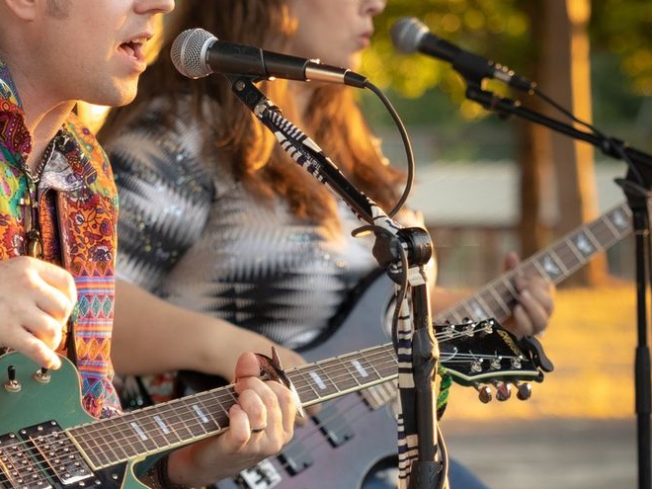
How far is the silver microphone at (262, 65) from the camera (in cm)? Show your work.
Opposite edges: (174, 68), (364, 78)
Real size across the line of sight ≈ 26.9 cm
Apparent size = sqrt((364 - 174)^2 + (78 - 68)^2) = 190 px
Focal length ≈ 2110 px
Distance from the camera = focal length * real size / apparent size = 2110 * 26.9 / 190 = 298.7 cm
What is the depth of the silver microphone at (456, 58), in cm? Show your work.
Opposite edges: (398, 20), (532, 93)
Real size across the line of sight ≈ 27.2 cm
Apparent size = sqrt((532 - 398)^2 + (93 - 20)^2) = 153 px
Distance from the camera = focal length * real size / apparent size = 2110 * 27.2 / 153 = 375.1 cm
